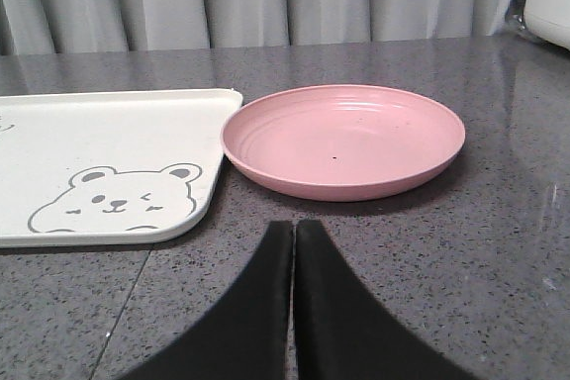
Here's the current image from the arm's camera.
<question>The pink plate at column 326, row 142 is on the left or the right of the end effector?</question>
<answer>Hmm, right.</answer>
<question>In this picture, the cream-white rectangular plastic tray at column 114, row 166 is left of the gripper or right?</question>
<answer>It's left for the cream-white rectangular plastic tray at column 114, row 166.</answer>
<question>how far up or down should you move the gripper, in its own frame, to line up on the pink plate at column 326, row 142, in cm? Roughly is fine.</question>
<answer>For the arm to point straight at the pink plate at column 326, row 142, its up/down shift in the end effector's frame is 9 centimeters down.</answer>
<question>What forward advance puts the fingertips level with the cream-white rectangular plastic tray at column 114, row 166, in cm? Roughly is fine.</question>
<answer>That'd be 27 centimeters.</answer>
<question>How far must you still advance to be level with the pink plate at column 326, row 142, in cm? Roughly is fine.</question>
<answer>I'd say 29 centimeters.</answer>
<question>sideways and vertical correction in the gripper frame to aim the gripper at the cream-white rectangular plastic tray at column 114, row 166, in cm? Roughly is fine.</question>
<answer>To center the cream-white rectangular plastic tray at column 114, row 166 on the tool axis, the gripper moves 15 centimeters left and 10 centimeters down.</answer>
